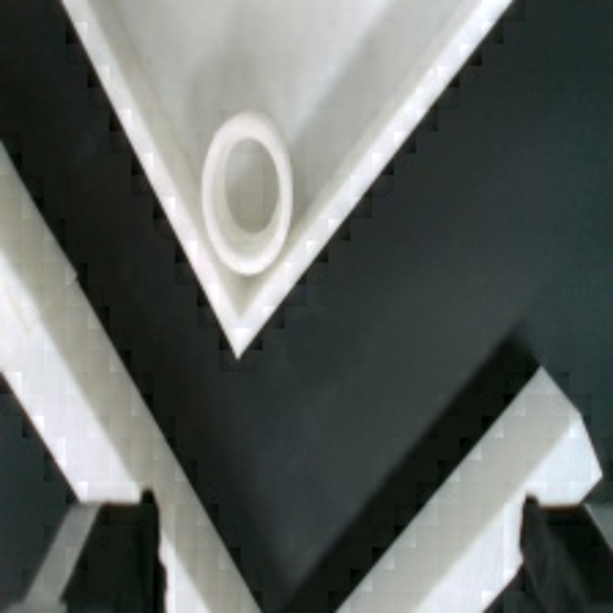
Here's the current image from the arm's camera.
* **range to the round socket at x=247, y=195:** 7 inches
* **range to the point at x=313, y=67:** 7 inches
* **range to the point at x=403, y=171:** 7 inches
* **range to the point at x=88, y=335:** 7 inches
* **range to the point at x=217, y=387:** 8 inches
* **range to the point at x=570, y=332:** 8 inches
